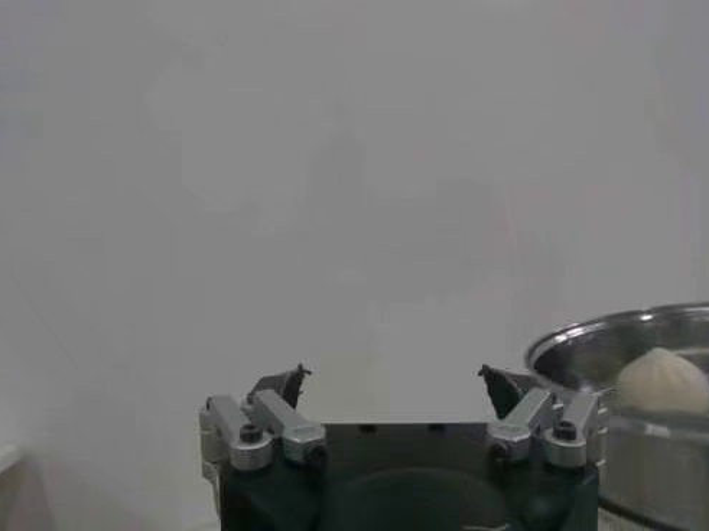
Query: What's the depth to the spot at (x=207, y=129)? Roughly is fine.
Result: Around 63 cm.
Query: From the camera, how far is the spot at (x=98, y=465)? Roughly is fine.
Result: It's roughly 67 cm from the lens.
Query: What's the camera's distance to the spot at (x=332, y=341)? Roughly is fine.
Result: Maybe 67 cm.
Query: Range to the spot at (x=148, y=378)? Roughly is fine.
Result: Roughly 66 cm.
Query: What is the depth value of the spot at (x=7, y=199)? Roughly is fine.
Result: Approximately 63 cm.
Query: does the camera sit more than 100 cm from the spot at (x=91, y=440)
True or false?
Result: False.
